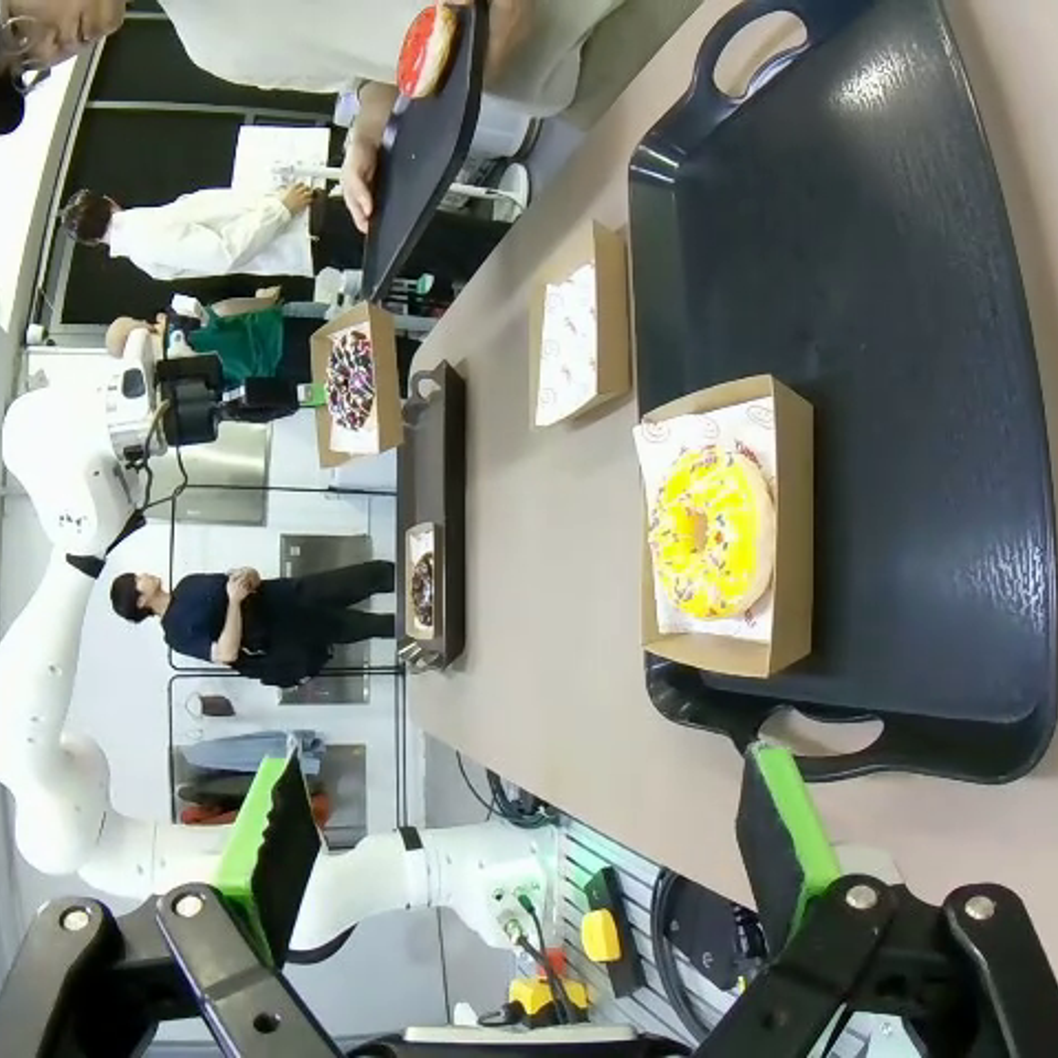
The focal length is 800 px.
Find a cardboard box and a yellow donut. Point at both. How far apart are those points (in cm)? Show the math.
Cardboard box: pixel (728, 655), depth ≈ 38.8 cm
Yellow donut: pixel (713, 512), depth ≈ 40.1 cm
Difference in the image plane ≈ 7.2 cm
Depth difference = 40.1 − 38.8 = 1.3 cm
Total distance = √(difference in the image plane² + depth difference²) = √(7.2² + 1.3²) = 7.3 cm
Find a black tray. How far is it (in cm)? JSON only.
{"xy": [825, 247], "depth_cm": 36.5}
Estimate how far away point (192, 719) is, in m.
3.979
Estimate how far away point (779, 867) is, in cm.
10.7
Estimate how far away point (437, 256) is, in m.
2.537
